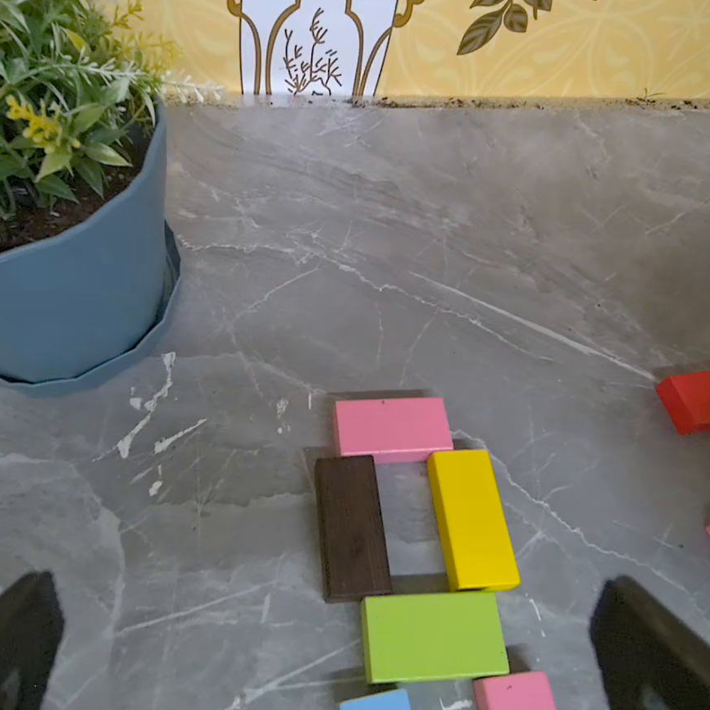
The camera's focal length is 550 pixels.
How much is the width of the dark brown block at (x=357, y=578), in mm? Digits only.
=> 30
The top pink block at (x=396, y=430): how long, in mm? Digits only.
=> 60
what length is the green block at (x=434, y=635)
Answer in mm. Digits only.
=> 60
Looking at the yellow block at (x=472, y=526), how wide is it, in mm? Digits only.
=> 33
